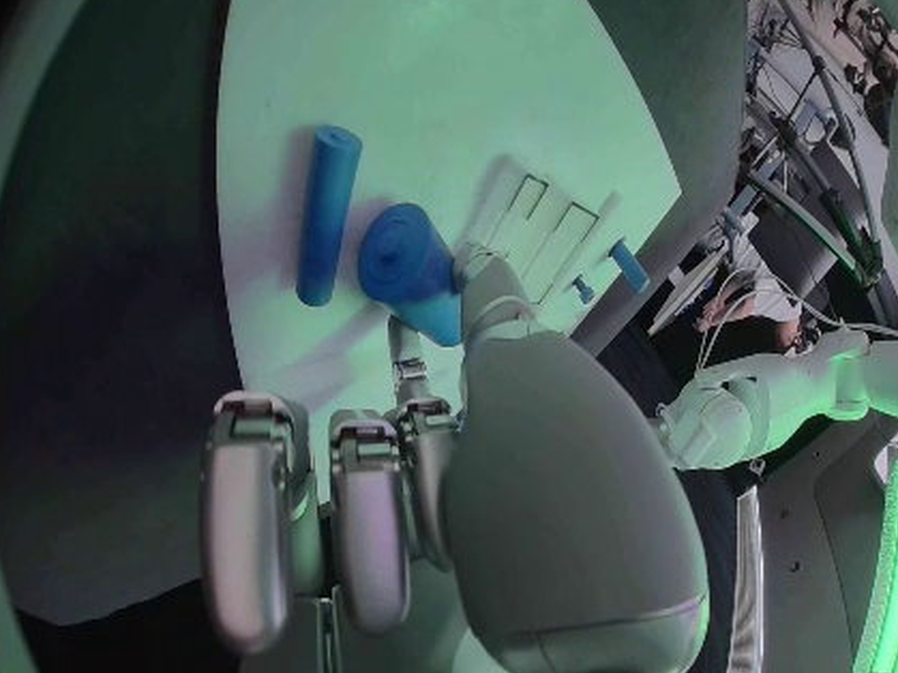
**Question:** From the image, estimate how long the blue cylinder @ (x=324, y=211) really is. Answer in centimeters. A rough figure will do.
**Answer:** 5 centimeters

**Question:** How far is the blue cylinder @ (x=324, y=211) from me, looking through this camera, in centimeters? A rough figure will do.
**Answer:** 7 centimeters

